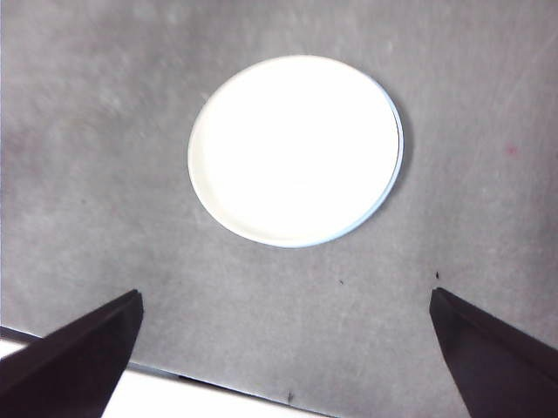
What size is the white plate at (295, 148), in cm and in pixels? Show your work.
Real size ≈ 20.2 cm
Edges: (258, 241), (331, 59)
Size in the image = √((331 - 258)² + (241 - 59)²) = 196 px
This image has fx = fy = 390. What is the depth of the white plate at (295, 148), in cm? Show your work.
Depth = focal length × real size / size in the image = 390 × 20.2 / 196 = 40.2 cm
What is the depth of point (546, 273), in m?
0.32
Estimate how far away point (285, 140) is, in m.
0.42
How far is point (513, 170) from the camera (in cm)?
35.0
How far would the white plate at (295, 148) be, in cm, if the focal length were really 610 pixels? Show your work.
Depth = focal length × real size / size in the image = 610 × 20.2 / 196 = 62.9 cm
